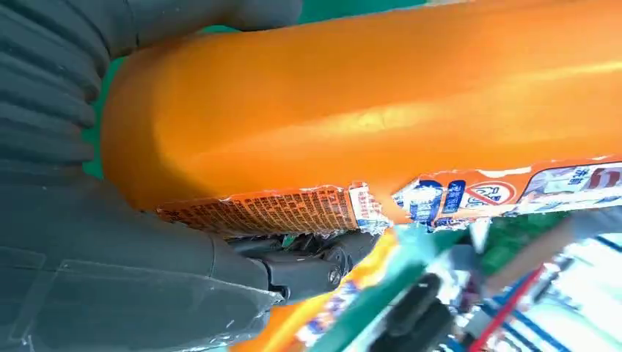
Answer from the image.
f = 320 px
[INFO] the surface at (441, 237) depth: 754mm
